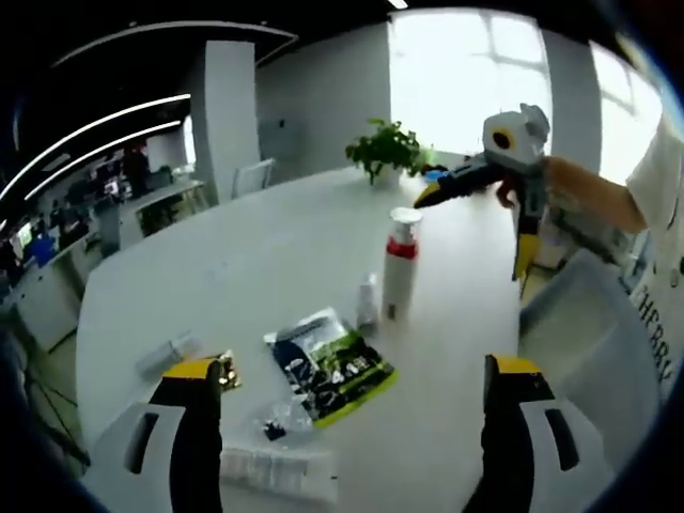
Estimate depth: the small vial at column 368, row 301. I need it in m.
Roughly 0.330 meters from the viewpoint.
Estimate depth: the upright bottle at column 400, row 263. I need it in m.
Roughly 0.265 meters from the viewpoint.
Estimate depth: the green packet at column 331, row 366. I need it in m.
Roughly 0.263 meters from the viewpoint.
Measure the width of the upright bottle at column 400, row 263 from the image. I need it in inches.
Looks like 1.6 inches.
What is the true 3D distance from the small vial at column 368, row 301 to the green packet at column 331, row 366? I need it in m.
The distance is about 0.110 meters.
